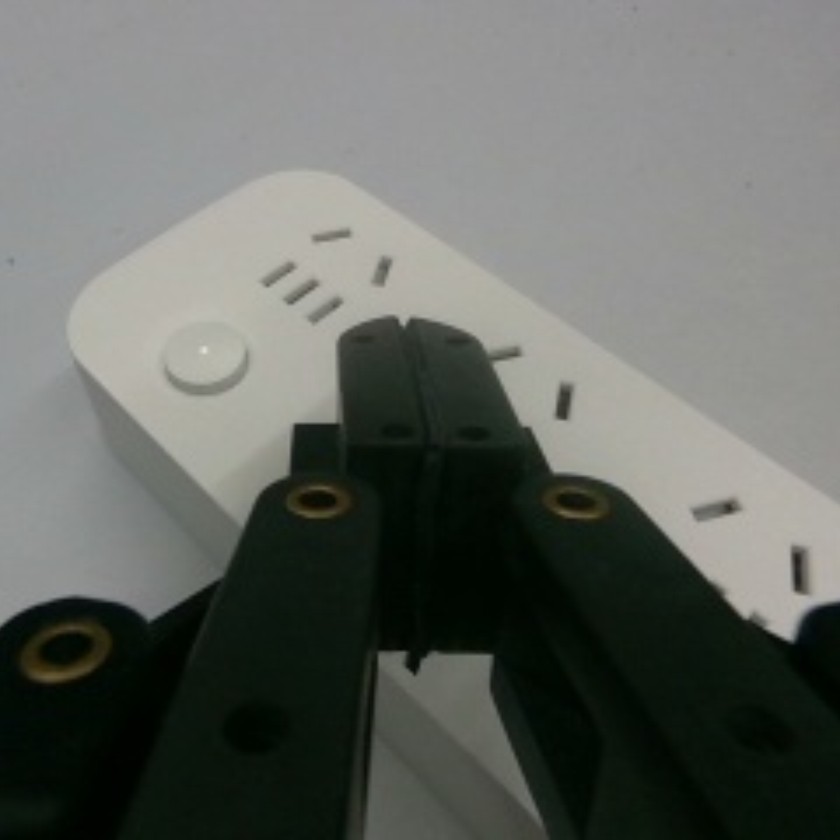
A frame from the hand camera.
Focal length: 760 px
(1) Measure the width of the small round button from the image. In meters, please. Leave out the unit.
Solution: 0.014
